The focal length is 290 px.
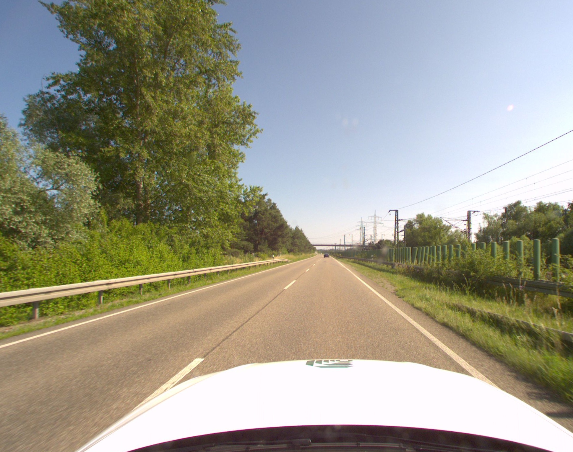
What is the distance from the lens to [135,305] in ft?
30.8

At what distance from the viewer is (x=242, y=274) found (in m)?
22.0

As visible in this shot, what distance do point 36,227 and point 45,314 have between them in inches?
353

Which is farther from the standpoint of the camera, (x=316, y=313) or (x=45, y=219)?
(x=45, y=219)

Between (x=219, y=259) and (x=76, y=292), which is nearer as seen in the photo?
(x=76, y=292)

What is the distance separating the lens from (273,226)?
70069 millimetres

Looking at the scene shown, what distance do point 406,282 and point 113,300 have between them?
11.8 meters

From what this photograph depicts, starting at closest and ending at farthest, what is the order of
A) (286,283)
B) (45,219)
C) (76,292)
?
(76,292) < (286,283) < (45,219)

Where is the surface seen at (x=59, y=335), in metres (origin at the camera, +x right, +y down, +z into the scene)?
(-4.32, 2.11, 6.04)

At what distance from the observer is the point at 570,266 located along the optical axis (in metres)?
6.18

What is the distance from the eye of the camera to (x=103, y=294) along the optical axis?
11993 millimetres

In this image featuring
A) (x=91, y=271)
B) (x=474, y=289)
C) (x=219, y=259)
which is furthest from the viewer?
(x=219, y=259)

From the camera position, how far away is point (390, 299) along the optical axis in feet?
28.4

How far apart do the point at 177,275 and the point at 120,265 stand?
2252 millimetres

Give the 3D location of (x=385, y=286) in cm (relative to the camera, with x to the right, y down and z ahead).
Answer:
(459, 272, 1250)

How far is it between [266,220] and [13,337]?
6319 centimetres

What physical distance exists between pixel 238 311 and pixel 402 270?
1357cm

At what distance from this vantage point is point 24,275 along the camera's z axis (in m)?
9.56

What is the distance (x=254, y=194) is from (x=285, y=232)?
131 feet

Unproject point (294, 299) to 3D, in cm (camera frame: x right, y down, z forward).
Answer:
(29, 238, 925)

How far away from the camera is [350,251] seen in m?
56.3

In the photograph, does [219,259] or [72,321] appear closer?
[72,321]

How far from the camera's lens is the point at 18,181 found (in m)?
14.7
